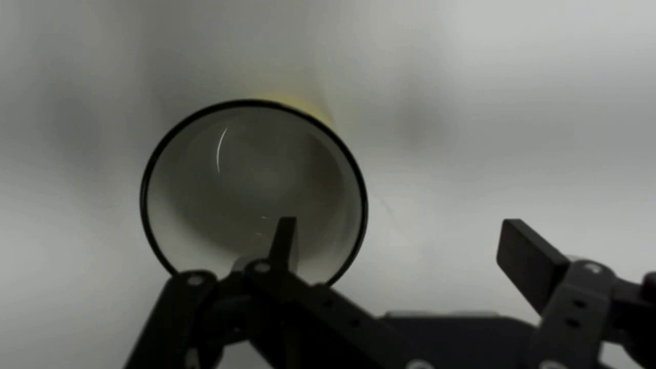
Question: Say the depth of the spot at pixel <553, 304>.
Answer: Around 9.1 centimetres.

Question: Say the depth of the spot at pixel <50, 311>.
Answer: Around 26.2 centimetres.

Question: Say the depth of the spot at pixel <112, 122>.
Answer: Around 21.8 centimetres.

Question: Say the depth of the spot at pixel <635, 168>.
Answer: Around 24.3 centimetres.

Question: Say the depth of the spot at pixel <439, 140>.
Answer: Around 23.0 centimetres.

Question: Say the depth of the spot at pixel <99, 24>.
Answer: Around 19.9 centimetres.

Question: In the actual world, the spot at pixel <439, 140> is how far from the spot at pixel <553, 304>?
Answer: Around 15.1 centimetres.

